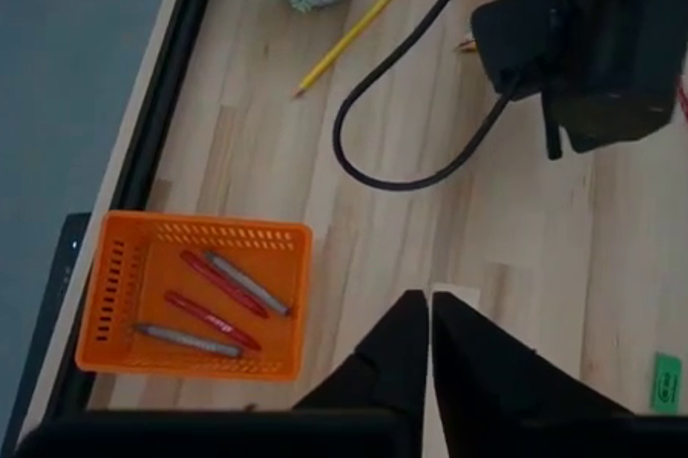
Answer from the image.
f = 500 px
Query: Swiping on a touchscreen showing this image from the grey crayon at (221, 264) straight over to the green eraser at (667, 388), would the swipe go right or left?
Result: right
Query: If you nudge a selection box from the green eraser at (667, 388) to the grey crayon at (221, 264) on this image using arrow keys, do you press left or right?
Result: left
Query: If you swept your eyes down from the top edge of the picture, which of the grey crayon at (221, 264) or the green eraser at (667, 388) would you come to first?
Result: the grey crayon
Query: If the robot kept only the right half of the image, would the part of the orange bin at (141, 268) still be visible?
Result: no
